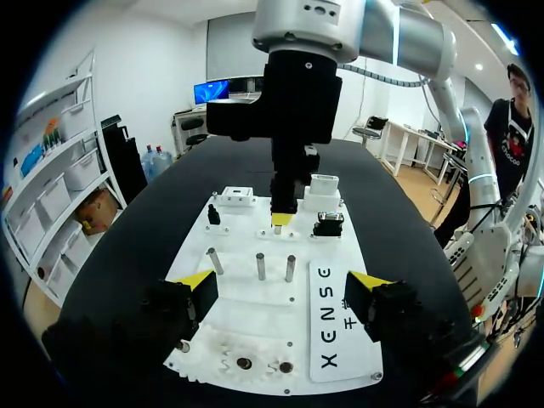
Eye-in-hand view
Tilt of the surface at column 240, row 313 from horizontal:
1 degree
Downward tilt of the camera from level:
36 degrees
